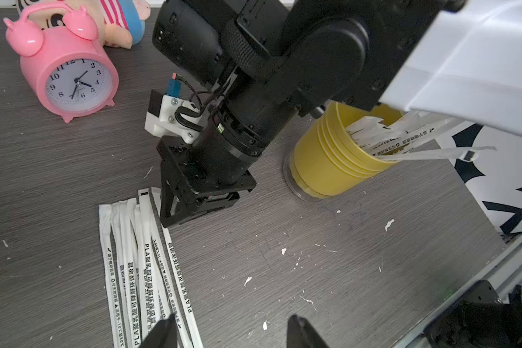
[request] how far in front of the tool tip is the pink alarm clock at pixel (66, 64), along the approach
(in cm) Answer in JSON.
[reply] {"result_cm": 26.6}
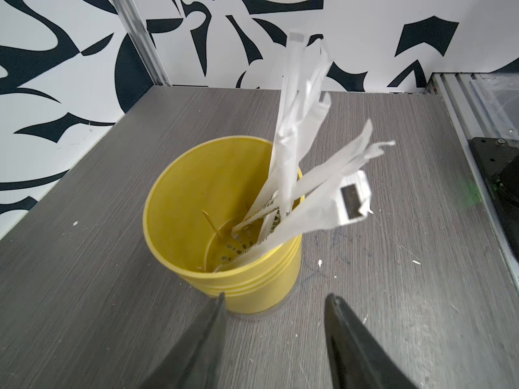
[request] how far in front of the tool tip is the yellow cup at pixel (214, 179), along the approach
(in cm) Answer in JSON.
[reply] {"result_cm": 12.6}
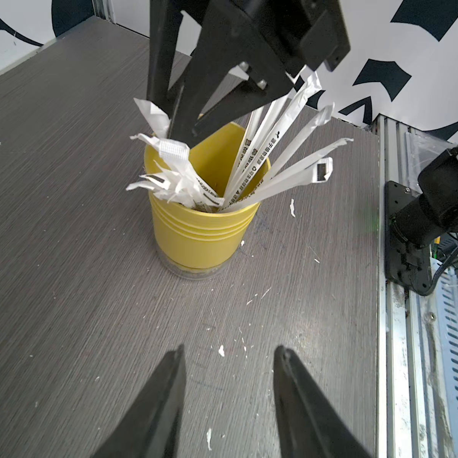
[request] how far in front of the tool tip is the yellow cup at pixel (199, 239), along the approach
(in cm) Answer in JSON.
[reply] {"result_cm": 13.9}
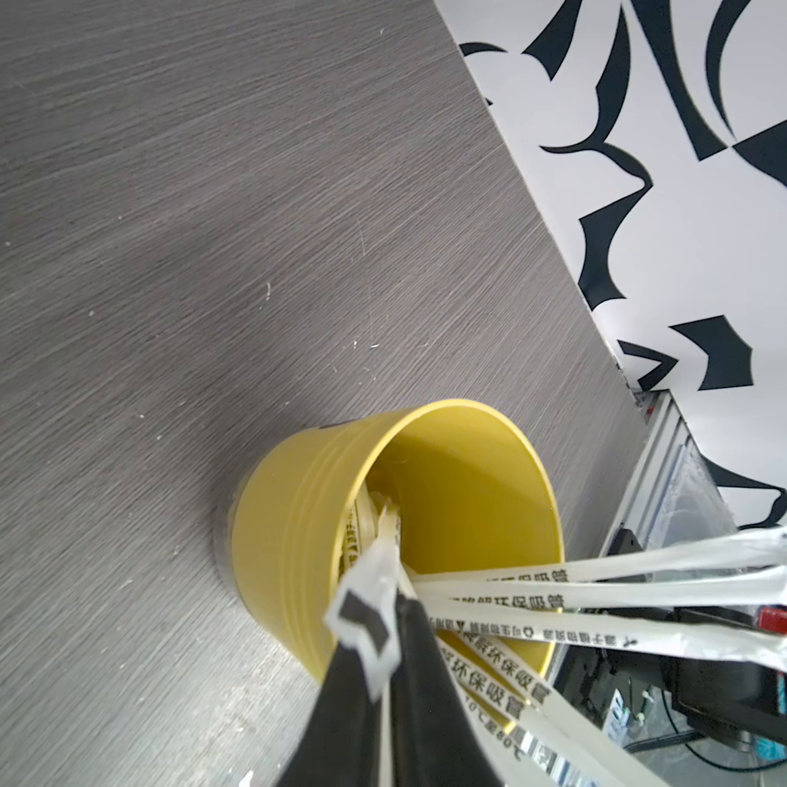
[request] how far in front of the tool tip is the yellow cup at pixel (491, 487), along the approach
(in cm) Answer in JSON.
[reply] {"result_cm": 10.5}
